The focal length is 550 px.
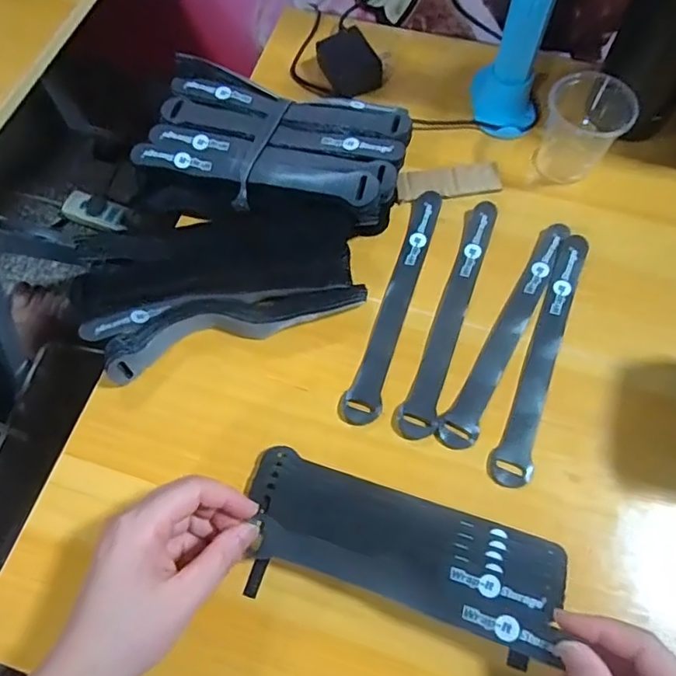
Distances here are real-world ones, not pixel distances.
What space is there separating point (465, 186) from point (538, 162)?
0.081 metres

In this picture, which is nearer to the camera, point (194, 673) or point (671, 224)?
point (194, 673)

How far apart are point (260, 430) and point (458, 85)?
40.1 centimetres

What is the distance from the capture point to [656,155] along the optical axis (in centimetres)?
51.0

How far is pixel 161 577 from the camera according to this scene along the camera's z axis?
0.926 feet

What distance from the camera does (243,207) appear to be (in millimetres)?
441

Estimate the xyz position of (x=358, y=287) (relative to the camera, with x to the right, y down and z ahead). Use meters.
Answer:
(0.016, -0.038, 0.417)

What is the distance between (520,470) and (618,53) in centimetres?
36.8

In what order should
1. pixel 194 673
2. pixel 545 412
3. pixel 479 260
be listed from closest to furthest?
pixel 194 673 → pixel 545 412 → pixel 479 260

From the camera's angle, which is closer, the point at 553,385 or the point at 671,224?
the point at 553,385

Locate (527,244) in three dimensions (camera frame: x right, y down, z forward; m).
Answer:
(0.155, -0.076, 0.450)

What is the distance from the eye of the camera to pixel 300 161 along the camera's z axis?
445mm

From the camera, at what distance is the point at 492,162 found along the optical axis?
49.3cm

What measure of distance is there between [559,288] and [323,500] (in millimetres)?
243

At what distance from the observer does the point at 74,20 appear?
1.820 feet

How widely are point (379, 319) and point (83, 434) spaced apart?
0.228 m

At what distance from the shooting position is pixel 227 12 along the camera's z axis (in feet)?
2.232

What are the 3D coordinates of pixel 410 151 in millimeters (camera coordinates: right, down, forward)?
(65, -167, 492)

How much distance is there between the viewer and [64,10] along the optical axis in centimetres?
55.8

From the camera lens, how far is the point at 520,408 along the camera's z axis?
39.0 centimetres

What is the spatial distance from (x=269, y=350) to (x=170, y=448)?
0.322 feet

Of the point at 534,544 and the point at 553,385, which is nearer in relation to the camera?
the point at 534,544

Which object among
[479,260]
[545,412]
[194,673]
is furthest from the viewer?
[479,260]
